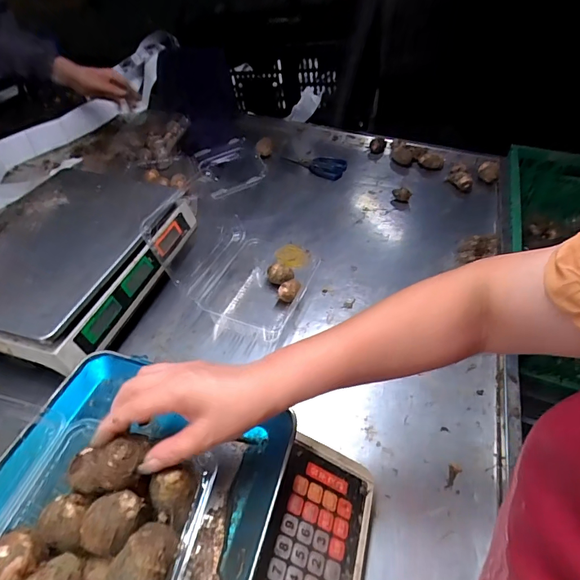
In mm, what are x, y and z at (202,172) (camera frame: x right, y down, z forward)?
(-183, -245, 848)

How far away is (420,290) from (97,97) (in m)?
0.838

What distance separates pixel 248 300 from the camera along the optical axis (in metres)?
0.640

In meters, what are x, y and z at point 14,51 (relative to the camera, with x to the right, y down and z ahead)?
(-0.582, -0.505, 0.860)

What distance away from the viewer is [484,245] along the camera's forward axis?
2.389 feet

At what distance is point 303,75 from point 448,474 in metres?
0.847

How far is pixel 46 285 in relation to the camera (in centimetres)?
51.7

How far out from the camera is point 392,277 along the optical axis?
2.269ft

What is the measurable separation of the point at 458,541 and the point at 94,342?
1.533 feet

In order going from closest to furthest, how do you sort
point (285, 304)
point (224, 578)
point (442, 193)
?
point (224, 578)
point (285, 304)
point (442, 193)

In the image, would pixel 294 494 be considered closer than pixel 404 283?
Yes

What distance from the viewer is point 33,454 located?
33.6cm

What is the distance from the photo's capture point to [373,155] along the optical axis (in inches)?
36.55

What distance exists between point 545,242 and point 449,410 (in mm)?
716

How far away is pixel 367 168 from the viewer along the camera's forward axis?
2.953 feet

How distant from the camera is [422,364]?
0.358 meters

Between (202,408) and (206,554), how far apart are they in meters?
0.125

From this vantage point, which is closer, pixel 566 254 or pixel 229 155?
pixel 566 254

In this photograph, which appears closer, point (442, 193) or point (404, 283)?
point (404, 283)

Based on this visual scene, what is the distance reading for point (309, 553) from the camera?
0.361 m

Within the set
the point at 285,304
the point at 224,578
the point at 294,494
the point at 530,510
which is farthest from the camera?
the point at 285,304

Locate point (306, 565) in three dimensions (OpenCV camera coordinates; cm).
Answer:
(1.4, 24.1, 35.5)
